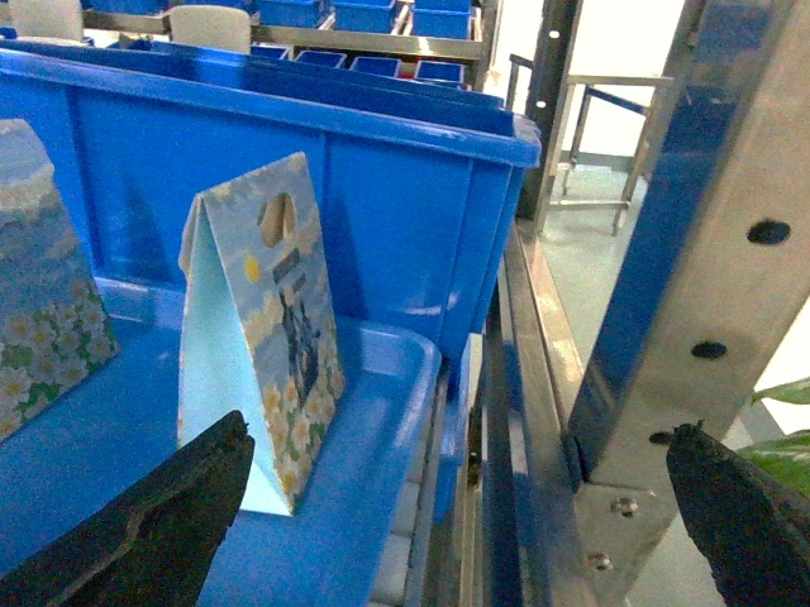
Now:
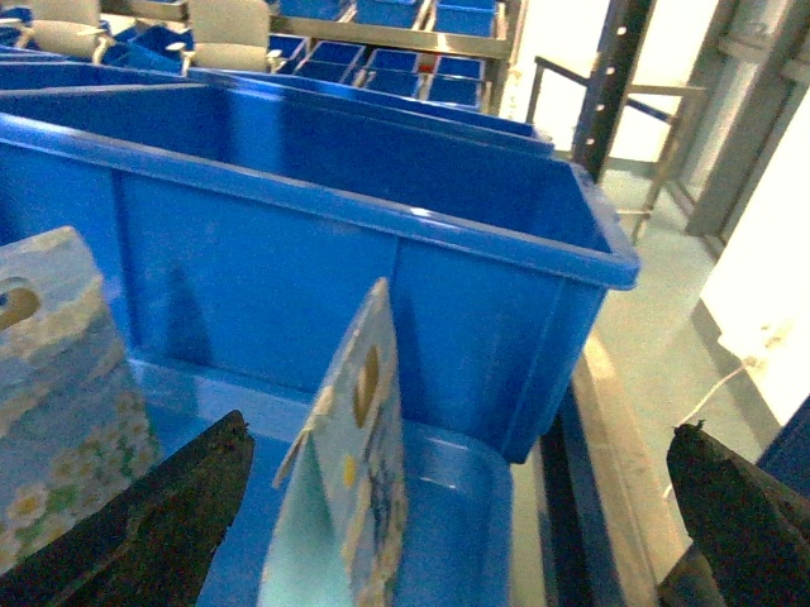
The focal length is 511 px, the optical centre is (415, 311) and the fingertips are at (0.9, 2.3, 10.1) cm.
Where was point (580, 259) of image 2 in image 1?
[483, 141]
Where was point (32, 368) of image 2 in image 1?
out of view
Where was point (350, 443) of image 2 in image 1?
[253, 248]
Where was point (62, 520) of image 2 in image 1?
[19, 376]
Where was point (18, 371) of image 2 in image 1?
out of view
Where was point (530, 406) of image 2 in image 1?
[458, 292]
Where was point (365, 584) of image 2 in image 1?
[276, 386]
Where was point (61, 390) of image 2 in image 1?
[15, 258]
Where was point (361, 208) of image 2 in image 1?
[289, 106]
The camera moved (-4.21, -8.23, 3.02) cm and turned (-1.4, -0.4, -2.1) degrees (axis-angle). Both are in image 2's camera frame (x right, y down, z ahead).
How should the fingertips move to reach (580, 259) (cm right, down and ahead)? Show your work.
In image 1: (483, 141)
Lens distortion: small
With the camera's turn undone = (483, 141) rotated by (1.4, 0.4, 2.1) degrees = (494, 130)
Disparity in y = 130 - 259 = -129 px
Pixels from centre = 130 - 311 = -181 px
Depth = (focal length · move down - pixels from centre · move ahead) / disparity = (511 · (-8.23) - (-181) · 3.02) / (-129) = (-4205.53 - (-546.62)) / (-129) = -3658.91 / (-129) = 28.4 cm
Right of the camera = (x - centre x) · depth / focal length = (580 - 415) · 28.4 / 511 = 9.2 cm
Down from the camera = (y - centre y) · depth / focal length = (259 - 311) · 28.4 / 511 = -2.9 cm
Offset = (right, down, depth) - fingertips = (9.2, -2.9, 28.4) - (0.9, 2.3, 10.1) = (8.3, -5.2, 18.3) cm
Would the fingertips close on that exact spot? no
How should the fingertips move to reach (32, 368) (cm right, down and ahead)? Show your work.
In image 1: out of view, so can't triangulate
Depth ≈ 22.5 cm
Right of the camera ≈ -17.1 cm
Down from the camera ≈ 2.6 cm
Offset = (right, down, depth) - fingertips = (-17.1, 2.6, 22.5) - (0.9, 2.3, 10.1) = (-18.0, 0.3, 12.4) cm
Would the fingertips close on that exact spot? no
